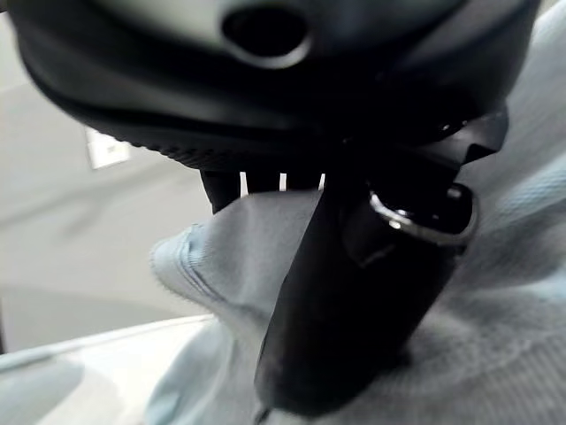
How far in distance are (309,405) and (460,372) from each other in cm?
4.6

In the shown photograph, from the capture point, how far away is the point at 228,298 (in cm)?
9.4

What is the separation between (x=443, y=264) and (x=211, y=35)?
0.065m

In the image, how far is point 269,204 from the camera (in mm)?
94

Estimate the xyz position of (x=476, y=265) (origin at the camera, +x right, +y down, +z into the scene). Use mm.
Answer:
(55, 13, 81)

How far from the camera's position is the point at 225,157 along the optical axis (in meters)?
0.075

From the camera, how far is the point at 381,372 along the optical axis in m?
0.080

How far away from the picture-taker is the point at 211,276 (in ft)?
0.310

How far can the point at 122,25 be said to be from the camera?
0.043m

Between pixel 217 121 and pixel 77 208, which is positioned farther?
pixel 77 208

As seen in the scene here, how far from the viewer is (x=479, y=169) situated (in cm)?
8.6

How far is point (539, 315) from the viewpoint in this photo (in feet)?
0.224

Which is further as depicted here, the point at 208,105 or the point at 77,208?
the point at 77,208

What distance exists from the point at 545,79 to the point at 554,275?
6.6 cm

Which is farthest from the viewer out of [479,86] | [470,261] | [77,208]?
[77,208]

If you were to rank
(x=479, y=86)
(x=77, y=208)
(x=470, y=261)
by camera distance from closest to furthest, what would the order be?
(x=479, y=86) < (x=470, y=261) < (x=77, y=208)

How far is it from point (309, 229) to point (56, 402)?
241 mm

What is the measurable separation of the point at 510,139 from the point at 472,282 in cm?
4.7

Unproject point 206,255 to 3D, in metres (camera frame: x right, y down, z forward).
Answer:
(-0.031, 0.011, 0.095)

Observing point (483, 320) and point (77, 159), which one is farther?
point (77, 159)

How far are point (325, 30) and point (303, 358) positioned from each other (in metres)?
0.083

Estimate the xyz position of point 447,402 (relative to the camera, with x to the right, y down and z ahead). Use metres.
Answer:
(0.043, 0.051, 0.076)

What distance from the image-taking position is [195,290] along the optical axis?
9.6 centimetres
